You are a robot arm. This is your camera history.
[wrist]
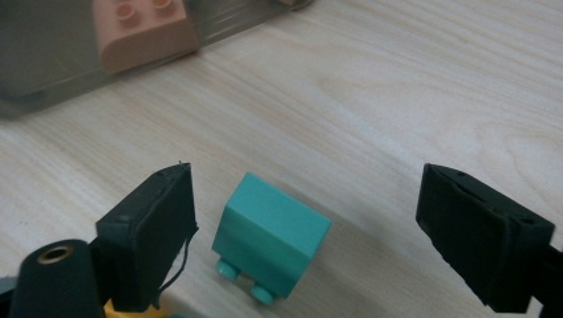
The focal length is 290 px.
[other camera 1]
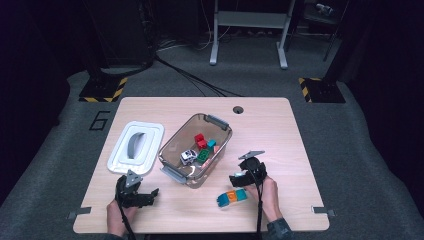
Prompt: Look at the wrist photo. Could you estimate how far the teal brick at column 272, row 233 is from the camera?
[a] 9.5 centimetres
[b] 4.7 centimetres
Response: a

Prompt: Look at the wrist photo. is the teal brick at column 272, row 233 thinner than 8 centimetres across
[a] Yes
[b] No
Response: a

